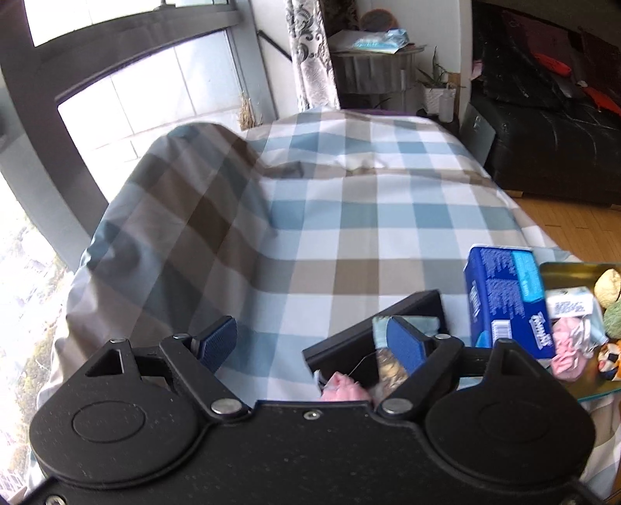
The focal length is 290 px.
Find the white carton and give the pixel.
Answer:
[568, 305]

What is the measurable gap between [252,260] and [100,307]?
23.8 cm

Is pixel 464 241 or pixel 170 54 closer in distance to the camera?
pixel 464 241

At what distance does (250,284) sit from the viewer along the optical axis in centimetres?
39.7

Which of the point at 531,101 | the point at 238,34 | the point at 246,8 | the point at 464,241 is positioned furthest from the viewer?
the point at 238,34

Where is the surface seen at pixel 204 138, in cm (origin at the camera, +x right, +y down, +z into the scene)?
(-17.9, -18.7, 42.2)

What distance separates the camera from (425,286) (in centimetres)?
36.2

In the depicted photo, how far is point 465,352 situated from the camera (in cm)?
8.6

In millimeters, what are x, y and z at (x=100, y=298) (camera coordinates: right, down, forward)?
(-196, 41, 210)

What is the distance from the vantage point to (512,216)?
42.0 cm

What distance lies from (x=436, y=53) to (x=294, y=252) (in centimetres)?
105.2

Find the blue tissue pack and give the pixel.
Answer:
(508, 298)

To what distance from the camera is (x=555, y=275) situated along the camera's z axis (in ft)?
1.04

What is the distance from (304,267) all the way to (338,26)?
1.02 m

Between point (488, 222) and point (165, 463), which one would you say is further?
point (488, 222)

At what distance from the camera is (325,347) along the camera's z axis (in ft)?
0.94

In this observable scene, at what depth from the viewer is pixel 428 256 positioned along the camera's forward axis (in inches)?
15.52

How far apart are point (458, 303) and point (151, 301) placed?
14.08 inches

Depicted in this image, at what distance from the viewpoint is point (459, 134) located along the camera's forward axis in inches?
42.27
